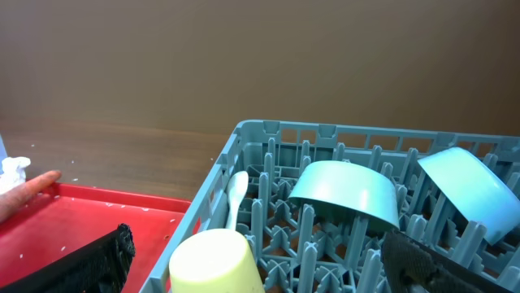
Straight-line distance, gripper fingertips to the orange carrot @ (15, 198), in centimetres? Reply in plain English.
Looks like 43.8 cm.
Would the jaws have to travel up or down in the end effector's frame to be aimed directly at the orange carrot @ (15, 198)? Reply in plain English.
Shift down.
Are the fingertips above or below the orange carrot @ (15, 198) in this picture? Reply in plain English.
The fingertips appear below the orange carrot @ (15, 198) in the picture.
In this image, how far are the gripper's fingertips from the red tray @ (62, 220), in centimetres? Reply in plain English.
Close to 39.1 cm.
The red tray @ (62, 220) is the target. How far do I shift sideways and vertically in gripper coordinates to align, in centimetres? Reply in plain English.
Go 27.5 cm to the left and 17.6 cm down.
